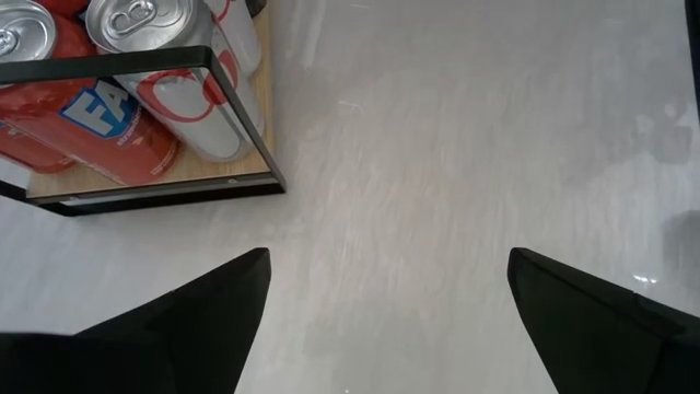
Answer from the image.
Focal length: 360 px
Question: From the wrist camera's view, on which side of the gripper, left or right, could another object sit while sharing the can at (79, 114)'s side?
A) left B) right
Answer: A) left

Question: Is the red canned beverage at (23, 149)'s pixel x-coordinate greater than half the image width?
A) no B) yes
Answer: A) no

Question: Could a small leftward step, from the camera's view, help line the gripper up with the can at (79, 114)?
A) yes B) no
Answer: A) yes

